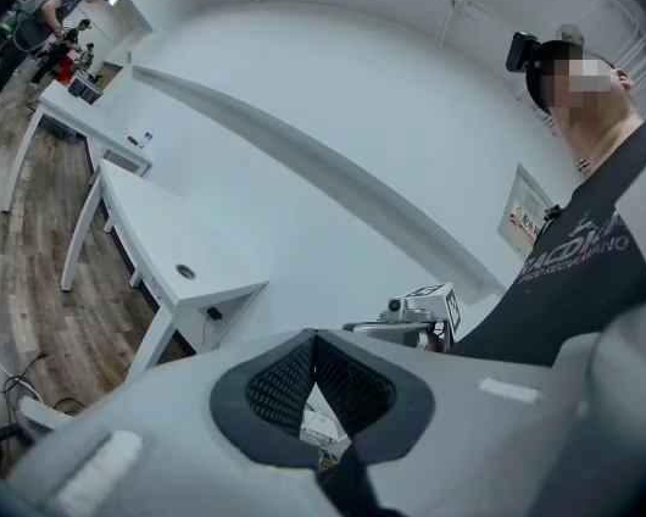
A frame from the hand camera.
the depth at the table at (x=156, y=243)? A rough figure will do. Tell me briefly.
The distance from the camera to the table at (x=156, y=243) is 41 centimeters.
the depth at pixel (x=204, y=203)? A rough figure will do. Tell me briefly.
The distance from the camera to pixel (x=204, y=203) is 96 centimeters.
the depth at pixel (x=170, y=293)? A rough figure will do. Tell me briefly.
The distance from the camera to pixel (x=170, y=293) is 34 centimeters.
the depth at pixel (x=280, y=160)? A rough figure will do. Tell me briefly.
The distance from the camera to pixel (x=280, y=160) is 95 centimeters.
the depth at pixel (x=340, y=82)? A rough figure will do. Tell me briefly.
The distance from the camera to pixel (x=340, y=82) is 79 centimeters.
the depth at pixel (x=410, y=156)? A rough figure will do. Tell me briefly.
The distance from the camera to pixel (x=410, y=156) is 76 centimeters.
